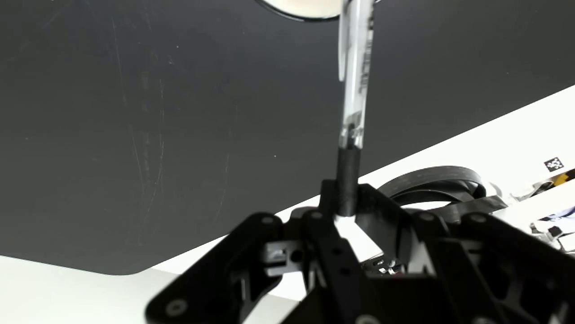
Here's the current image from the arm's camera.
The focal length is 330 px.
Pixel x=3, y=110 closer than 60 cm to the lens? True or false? True
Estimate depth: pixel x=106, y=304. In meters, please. 0.743 m
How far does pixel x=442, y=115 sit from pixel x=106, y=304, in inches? 30.9 in
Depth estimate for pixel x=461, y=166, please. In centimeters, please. 51.3 cm
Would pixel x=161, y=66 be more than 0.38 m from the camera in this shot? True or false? False
